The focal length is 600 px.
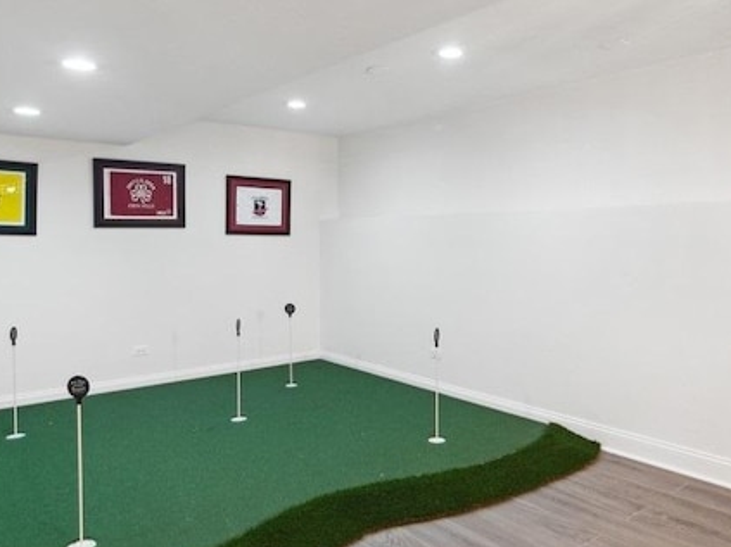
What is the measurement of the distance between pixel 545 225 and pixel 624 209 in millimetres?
641

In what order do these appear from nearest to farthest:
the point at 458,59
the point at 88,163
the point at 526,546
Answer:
the point at 526,546
the point at 458,59
the point at 88,163

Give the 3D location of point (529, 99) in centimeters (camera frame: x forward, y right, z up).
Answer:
(446, 127, 135)

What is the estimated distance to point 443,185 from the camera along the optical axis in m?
5.35

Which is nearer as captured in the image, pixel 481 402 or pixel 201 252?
pixel 481 402

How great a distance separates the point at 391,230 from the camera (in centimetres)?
581

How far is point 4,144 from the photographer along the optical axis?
16.5ft

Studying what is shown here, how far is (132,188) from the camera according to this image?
5.59 metres

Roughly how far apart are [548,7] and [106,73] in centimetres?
229

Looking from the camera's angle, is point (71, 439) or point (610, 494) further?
point (71, 439)

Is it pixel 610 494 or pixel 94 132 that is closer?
pixel 610 494

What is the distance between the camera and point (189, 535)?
2930 millimetres

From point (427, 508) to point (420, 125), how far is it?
3.55m

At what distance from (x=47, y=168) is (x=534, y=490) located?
4.57 metres

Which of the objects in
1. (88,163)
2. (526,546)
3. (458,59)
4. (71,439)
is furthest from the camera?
(88,163)

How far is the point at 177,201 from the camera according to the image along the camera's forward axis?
19.0 ft

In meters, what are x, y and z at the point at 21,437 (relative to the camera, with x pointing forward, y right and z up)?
(4.38, -2.34, -1.12)

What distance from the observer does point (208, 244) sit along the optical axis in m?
6.02

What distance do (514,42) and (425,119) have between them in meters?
2.20

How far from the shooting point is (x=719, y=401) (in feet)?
11.1

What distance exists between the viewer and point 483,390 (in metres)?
4.92

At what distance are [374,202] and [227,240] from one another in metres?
1.53

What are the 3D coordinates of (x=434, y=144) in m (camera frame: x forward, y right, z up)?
(5.41, 0.64, 1.20)
